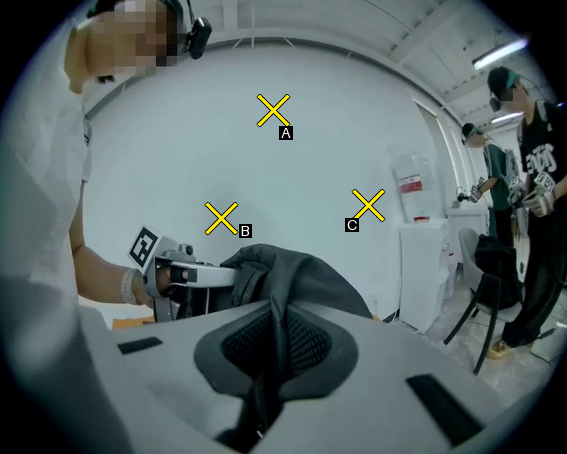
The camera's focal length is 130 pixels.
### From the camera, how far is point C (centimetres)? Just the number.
76.5

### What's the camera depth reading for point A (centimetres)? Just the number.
66.4

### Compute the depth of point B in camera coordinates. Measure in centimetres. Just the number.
63.8

